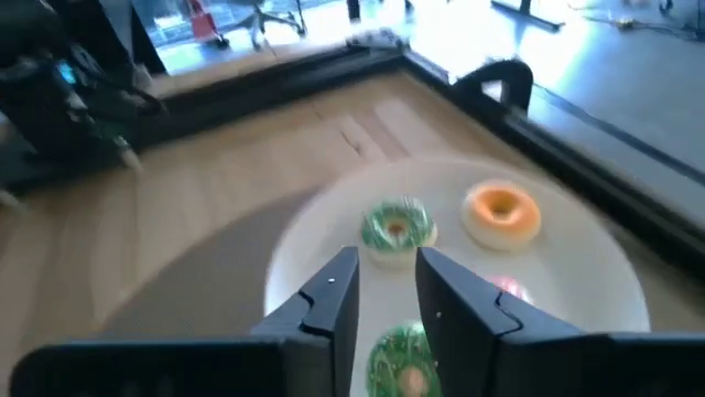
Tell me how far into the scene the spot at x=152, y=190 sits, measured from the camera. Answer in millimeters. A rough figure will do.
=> 315
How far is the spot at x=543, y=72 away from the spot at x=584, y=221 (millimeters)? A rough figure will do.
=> 2208
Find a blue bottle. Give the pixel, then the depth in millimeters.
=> no blue bottle in view
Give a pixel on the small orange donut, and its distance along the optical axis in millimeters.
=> x=501, y=212, 221 mm
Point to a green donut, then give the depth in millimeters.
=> x=402, y=364, 150 mm
